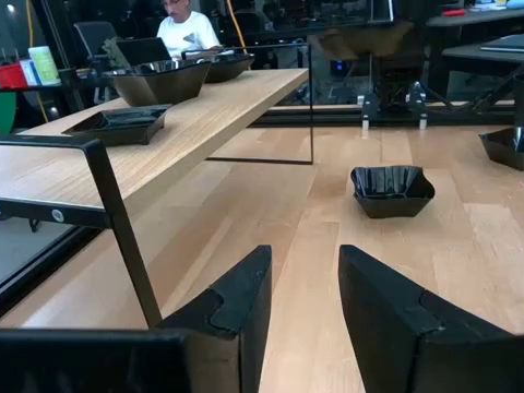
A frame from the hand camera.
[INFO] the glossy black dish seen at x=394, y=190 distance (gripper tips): 34 cm
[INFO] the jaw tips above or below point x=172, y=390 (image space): above
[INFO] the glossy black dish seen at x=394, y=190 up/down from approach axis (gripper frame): down 8 cm
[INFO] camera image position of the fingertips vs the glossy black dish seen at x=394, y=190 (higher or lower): lower
